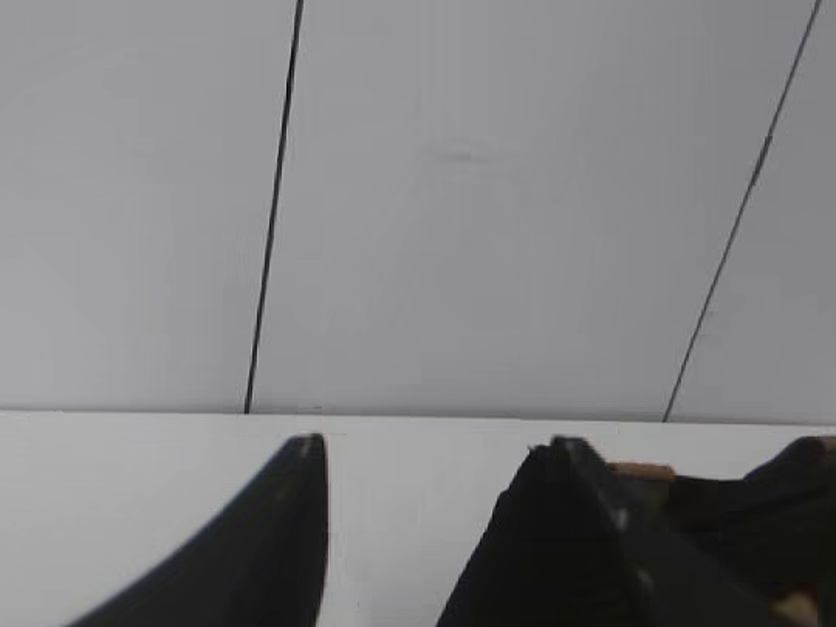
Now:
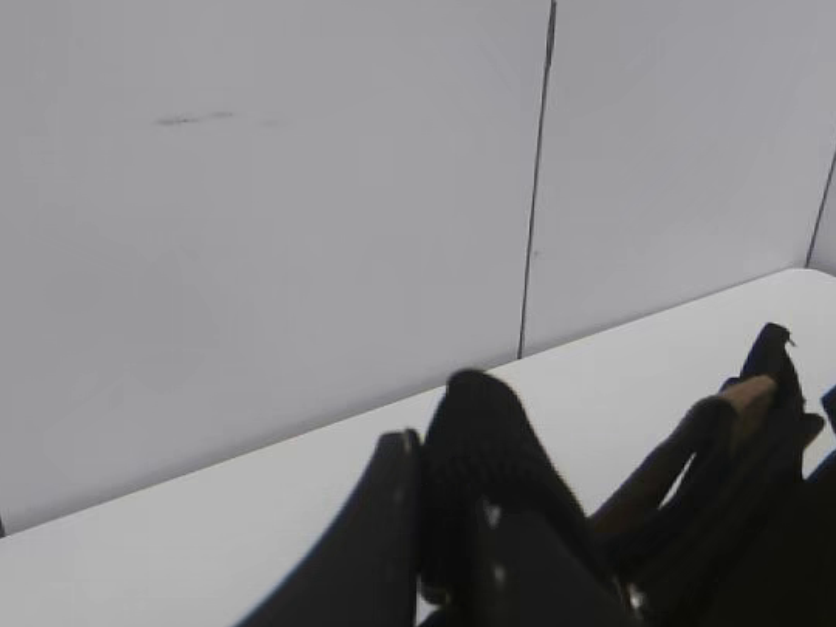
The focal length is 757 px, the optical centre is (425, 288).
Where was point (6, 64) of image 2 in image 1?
[386, 143]
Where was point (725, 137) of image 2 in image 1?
out of view
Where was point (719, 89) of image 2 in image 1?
out of view
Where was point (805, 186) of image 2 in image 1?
out of view
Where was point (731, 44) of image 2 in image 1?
out of view
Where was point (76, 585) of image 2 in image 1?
hidden
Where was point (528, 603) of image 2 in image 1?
on the gripper
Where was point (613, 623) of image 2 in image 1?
on the gripper
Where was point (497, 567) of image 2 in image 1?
on the gripper
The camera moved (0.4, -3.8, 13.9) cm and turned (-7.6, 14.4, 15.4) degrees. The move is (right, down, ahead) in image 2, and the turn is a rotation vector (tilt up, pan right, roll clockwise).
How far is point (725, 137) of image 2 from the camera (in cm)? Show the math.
In image 1: out of view, so can't triangulate
Depth ≈ 67.0 cm
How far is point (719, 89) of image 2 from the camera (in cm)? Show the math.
In image 1: out of view, so can't triangulate
Depth ≈ 64.2 cm
